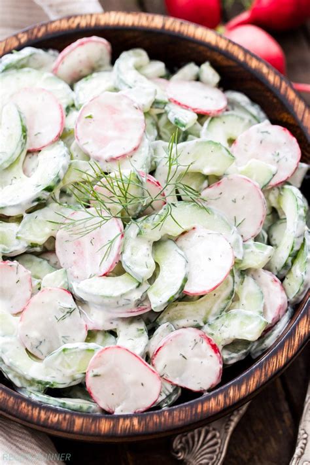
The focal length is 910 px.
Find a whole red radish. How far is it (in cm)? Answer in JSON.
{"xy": [259, 44], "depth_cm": 49.1}
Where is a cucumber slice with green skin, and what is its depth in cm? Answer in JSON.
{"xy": [171, 227], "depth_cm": 37.1}
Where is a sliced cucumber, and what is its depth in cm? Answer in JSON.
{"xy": [291, 231], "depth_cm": 38.4}
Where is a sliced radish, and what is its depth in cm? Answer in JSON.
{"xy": [121, 381], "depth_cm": 35.8}
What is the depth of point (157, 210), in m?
0.38
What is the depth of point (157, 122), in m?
0.41
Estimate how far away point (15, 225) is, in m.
0.38
